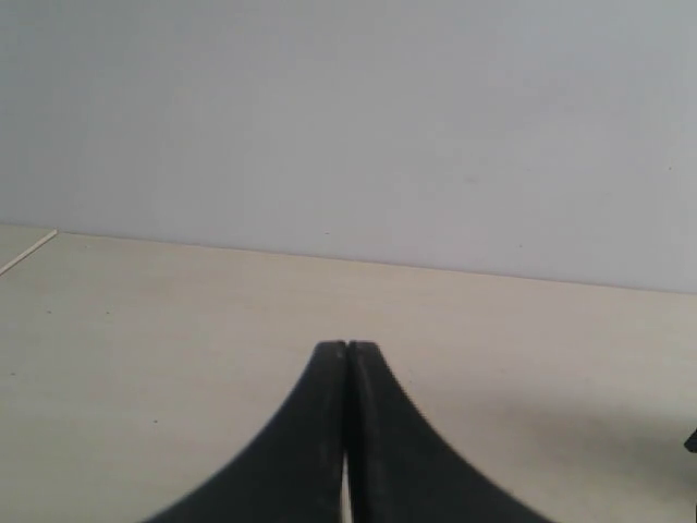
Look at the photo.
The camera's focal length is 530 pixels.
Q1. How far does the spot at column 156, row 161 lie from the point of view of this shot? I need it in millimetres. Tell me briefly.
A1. The camera sees the spot at column 156, row 161 at a depth of 657mm.

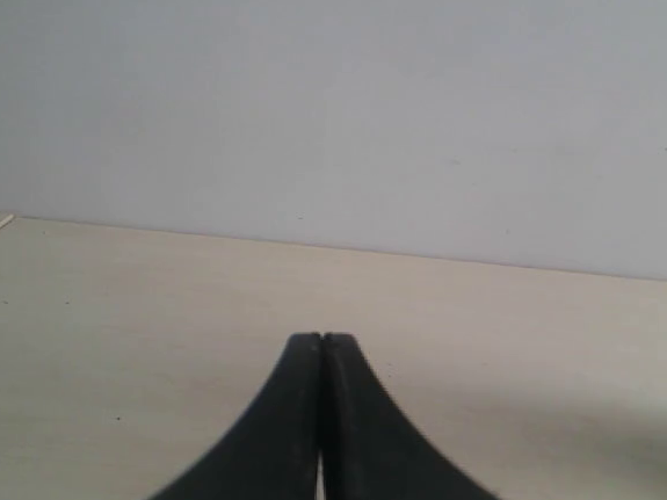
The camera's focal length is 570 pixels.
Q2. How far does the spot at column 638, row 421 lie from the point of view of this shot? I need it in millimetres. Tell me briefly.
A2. The camera sees the spot at column 638, row 421 at a depth of 465mm.

